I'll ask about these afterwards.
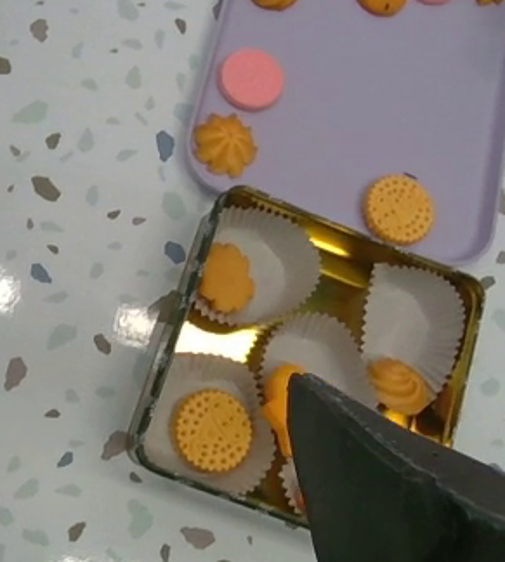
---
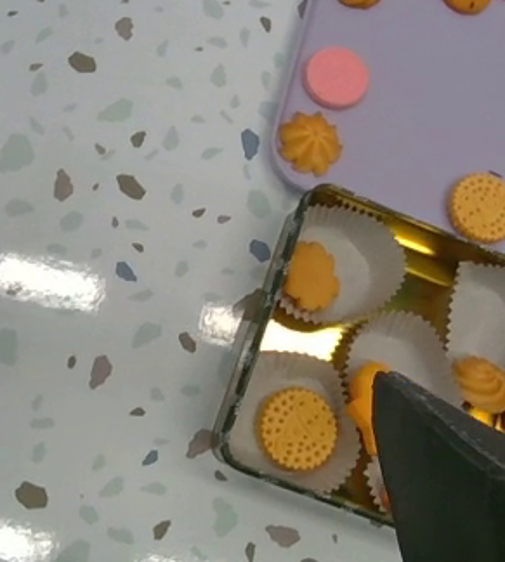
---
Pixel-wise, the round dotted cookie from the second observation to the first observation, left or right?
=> left
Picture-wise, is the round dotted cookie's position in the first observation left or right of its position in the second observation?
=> left
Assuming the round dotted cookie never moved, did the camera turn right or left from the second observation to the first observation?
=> right
